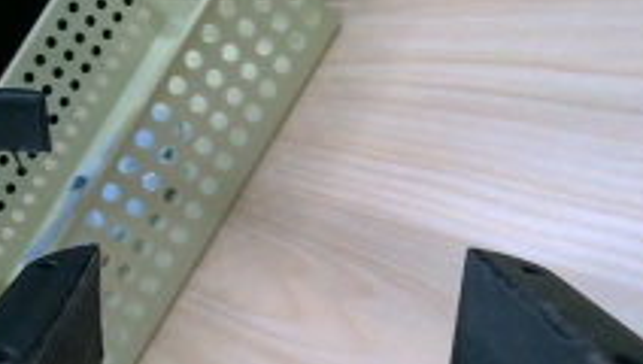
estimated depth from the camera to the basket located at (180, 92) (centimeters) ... 32
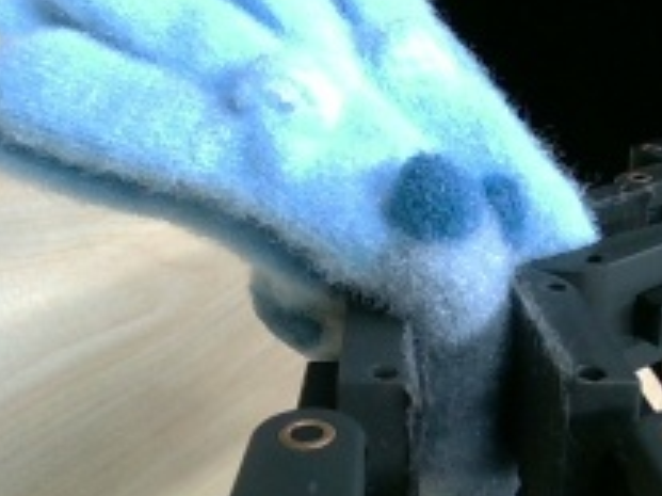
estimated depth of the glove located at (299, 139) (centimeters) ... 9
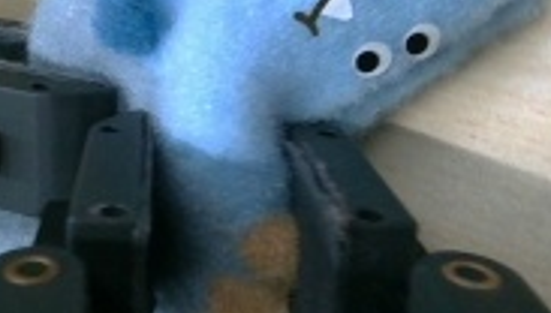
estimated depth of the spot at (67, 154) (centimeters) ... 11
